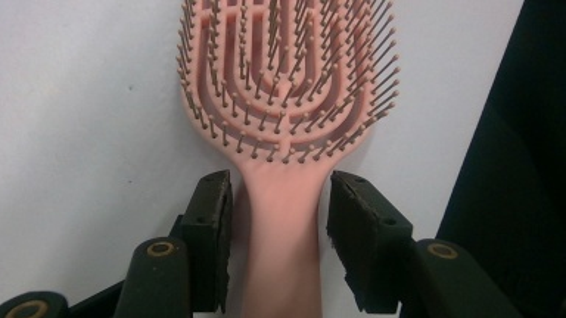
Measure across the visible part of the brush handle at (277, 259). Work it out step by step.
Physical span ≈ 2.0 cm
Edges: (249, 259), (319, 260)
Apparent span = √((319 - 249)² + (260 - 259)²) = 70 px
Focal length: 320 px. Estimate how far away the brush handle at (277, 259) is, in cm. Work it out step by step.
Depth = focal length × physical span / apparent span = 320 × 2.0 / 70 = 9.1 cm
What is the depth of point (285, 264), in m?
0.087
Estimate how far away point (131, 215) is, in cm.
11.9
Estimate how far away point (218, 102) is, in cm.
9.3
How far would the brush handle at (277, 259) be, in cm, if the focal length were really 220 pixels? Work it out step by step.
Depth = focal length × physical span / apparent span = 220 × 2.0 / 70 = 6.3 cm
